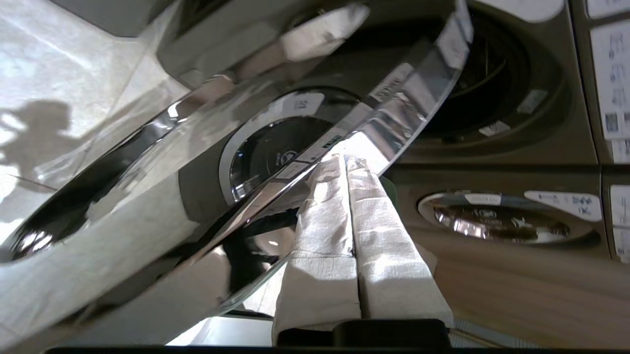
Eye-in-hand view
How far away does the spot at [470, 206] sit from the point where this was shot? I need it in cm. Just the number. 102.1
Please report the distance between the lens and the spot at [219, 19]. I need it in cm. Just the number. 60.4
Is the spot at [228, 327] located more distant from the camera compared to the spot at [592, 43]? Yes.
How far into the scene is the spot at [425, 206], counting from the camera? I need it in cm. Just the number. 121.2
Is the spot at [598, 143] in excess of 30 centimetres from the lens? Yes.
